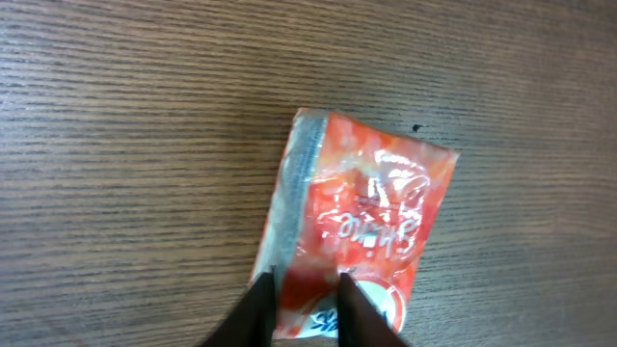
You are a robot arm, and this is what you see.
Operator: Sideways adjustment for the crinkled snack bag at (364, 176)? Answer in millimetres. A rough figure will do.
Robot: right: 17
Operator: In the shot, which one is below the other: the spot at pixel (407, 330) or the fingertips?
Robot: the spot at pixel (407, 330)
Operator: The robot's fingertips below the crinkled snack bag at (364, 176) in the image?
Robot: yes
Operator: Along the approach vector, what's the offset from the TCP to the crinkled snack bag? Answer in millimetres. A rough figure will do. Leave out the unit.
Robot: 7
